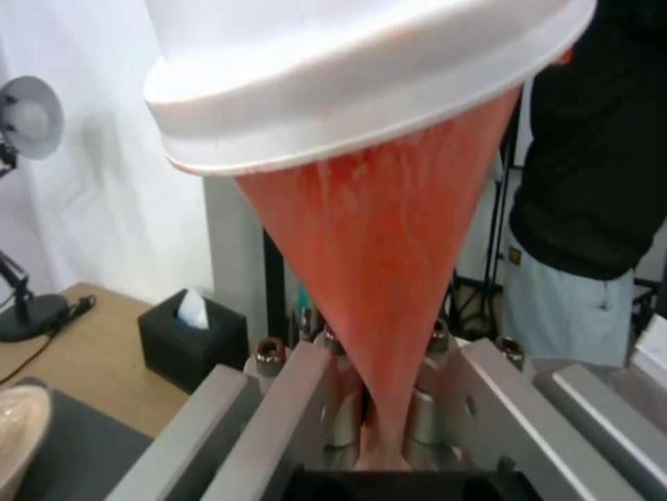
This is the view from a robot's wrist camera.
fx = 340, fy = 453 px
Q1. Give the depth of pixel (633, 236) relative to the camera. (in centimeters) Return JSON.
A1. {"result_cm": 79.0}

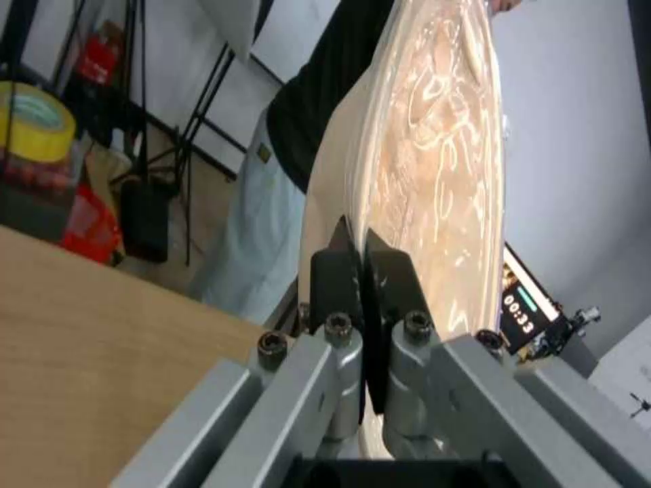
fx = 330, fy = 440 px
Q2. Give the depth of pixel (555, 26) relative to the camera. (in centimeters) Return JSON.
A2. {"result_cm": 284.5}

